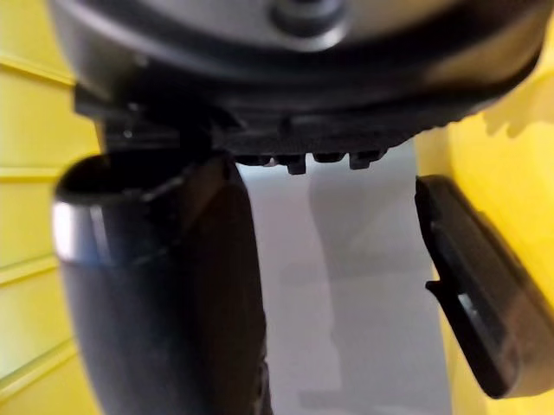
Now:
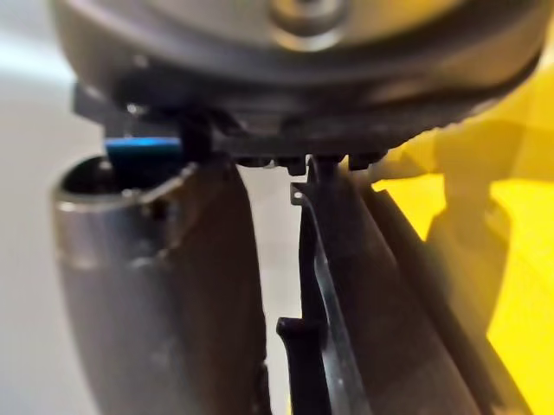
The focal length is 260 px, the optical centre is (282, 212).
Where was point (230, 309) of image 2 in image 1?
on the gripper
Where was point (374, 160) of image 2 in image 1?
on the gripper
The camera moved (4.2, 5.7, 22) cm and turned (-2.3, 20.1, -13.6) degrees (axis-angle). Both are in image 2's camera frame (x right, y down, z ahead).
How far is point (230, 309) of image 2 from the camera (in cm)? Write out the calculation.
In image 1: it moves with the camera, so can't triangulate
Depth ≈ 6.2 cm
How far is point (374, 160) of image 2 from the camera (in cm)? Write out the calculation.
In image 1: it moves with the camera, so can't triangulate
Depth ≈ 9.5 cm
